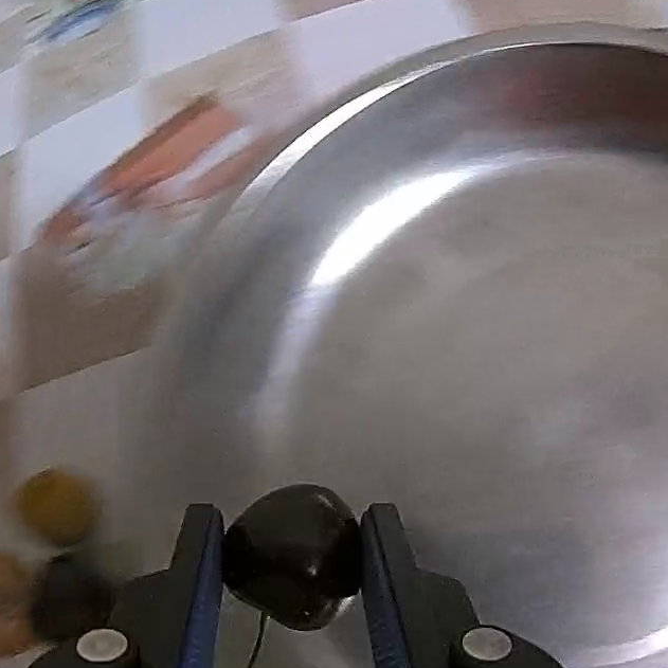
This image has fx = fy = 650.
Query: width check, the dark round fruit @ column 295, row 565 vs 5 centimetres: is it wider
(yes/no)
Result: no
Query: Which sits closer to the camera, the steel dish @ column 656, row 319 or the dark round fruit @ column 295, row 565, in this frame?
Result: The dark round fruit sits closer.
